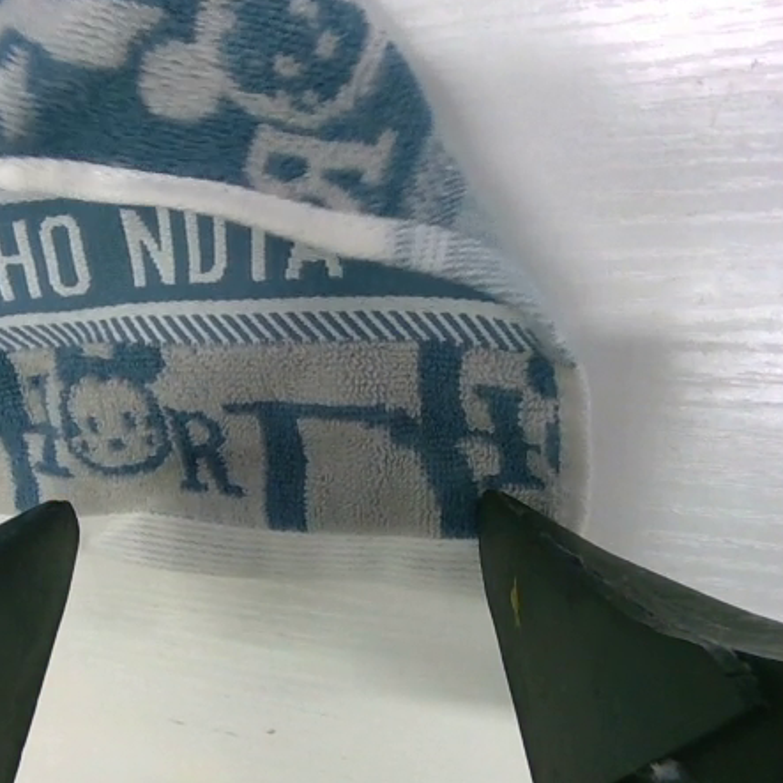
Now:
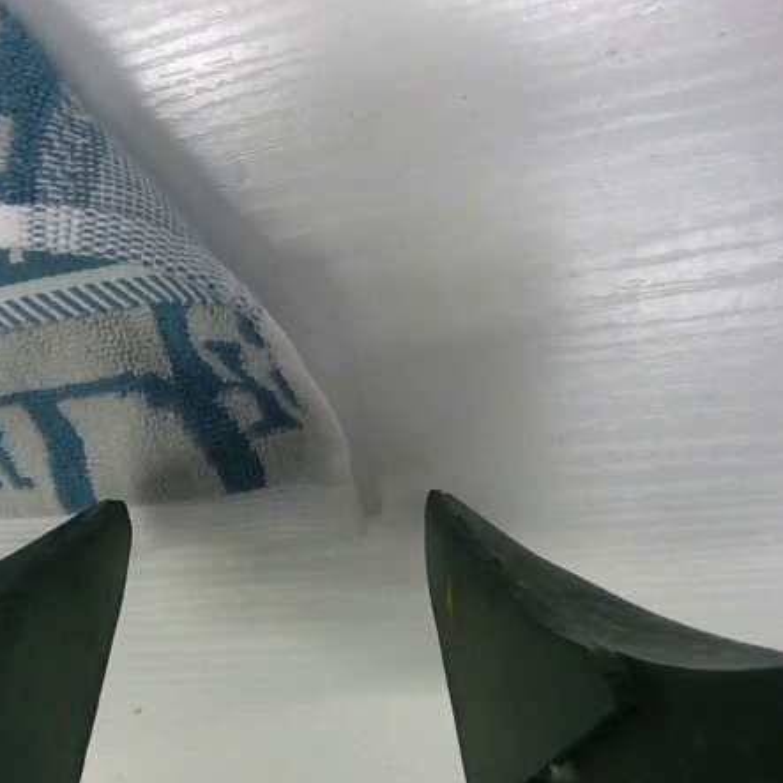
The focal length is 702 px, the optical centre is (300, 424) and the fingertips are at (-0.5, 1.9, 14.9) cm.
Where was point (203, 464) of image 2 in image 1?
[429, 505]
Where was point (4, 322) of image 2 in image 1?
[265, 334]
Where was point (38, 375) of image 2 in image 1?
[287, 389]
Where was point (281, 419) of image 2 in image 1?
[520, 476]
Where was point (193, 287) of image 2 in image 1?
[507, 328]
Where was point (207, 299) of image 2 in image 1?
[506, 343]
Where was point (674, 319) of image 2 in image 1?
out of view
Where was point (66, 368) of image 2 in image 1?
[319, 389]
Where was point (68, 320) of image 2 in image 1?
[330, 343]
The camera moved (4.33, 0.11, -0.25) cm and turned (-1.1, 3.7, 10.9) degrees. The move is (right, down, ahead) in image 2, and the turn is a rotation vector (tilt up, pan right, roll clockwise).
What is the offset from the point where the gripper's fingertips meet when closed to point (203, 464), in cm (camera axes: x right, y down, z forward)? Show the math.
Match in image 1: (429, 505)
Lens distortion: small
With the camera's turn undone = (429, 505) rotated by (1.1, -3.7, -10.9) degrees = (394, 469)
Disparity in x = 394 - 203 = 191 px
Pixels from centre = 394 - 300 = 94 px
Depth = (focal length · move right - pixels from centre · move ahead) / disparity = (702 · 4.33 - 94 · (-0.25)) / 191 = (3039.66 - (-23.5)) / 191 = 3063.16 / 191 = 16.0 cm
Right of the camera = (x - centre x) · depth / focal length = (203 - 300) · 16.0 / 702 = -2.2 cm
Down from the camera = (y - centre y) · depth / focal length = (464 - 424) · 16.0 / 702 = 0.9 cm
Offset = (right, down, depth) - fingertips = (-2.2, 0.9, 16.0) - (-0.5, 1.9, 14.9) = (-1.7, -1.0, 1.1) cm
Would closing now pinch that exact spot? maybe
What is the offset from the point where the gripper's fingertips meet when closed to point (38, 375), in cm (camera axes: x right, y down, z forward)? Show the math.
Match in image 1: (287, 389)
Lens distortion: small
With the camera's turn undone = (287, 389) rotated by (1.1, -3.7, -10.9) degrees = (234, 383)
Disparity in x = 234 - 38 = 196 px
Pixels from centre = 234 - 300 = -66 px
Depth = (focal length · move right - pixels from centre · move ahead) / disparity = (702 · 4.33 - (-66) · (-0.25)) / 196 = (3039.66 - 16.5) / 196 = 3023.16 / 196 = 15.4 cm
Right of the camera = (x - centre x) · depth / focal length = (38 - 300) · 15.4 / 702 = -5.7 cm
Down from the camera = (y - centre y) · depth / focal length = (375 - 424) · 15.4 / 702 = -1.1 cm
Offset = (right, down, depth) - fingertips = (-5.7, -1.1, 15.4) - (-0.5, 1.9, 14.9) = (-5.2, -3.0, 0.5) cm
Would closing now pinch that exact spot? no
